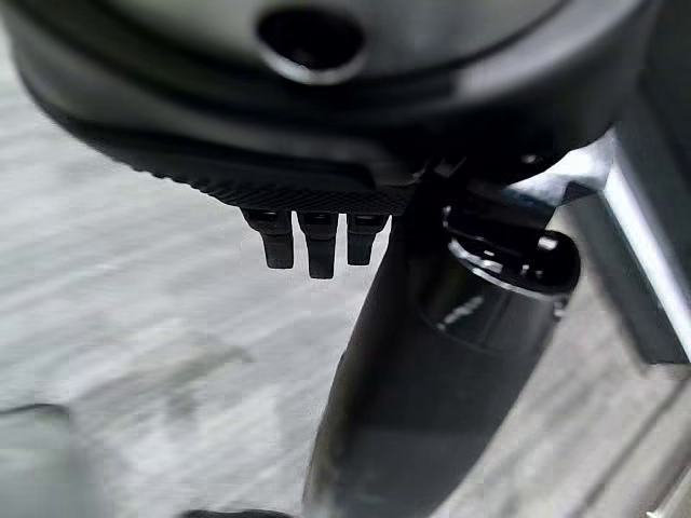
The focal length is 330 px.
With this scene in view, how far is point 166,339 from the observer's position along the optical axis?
1.762 ft

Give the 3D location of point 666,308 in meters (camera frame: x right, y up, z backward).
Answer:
(0.740, -0.090, -0.797)

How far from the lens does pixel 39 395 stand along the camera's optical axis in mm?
465

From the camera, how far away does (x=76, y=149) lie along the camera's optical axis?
0.54 metres

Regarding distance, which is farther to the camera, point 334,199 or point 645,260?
point 645,260

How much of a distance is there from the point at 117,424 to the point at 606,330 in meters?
1.15

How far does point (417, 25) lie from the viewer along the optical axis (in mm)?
44

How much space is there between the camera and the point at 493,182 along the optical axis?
7.2 cm

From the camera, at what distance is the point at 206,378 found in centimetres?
54.7

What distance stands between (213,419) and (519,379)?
0.59 m

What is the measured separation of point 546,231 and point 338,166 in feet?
0.16

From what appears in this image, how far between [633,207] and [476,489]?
739mm

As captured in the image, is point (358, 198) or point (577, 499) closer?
point (358, 198)

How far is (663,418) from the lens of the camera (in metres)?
0.95

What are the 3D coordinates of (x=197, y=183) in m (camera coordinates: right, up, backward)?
(-0.038, 0.020, -0.074)

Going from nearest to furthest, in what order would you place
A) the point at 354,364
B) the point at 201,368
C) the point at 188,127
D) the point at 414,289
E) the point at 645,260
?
1. the point at 188,127
2. the point at 414,289
3. the point at 354,364
4. the point at 201,368
5. the point at 645,260

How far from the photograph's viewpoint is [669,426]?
3.151 ft

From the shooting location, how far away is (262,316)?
0.59 metres

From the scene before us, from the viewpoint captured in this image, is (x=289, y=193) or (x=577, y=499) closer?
(x=289, y=193)

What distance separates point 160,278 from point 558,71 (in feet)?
2.04

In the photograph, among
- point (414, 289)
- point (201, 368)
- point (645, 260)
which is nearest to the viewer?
point (414, 289)

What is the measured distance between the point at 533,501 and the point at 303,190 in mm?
955

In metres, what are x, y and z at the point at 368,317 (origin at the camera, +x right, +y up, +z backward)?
(0.002, -0.014, -0.096)
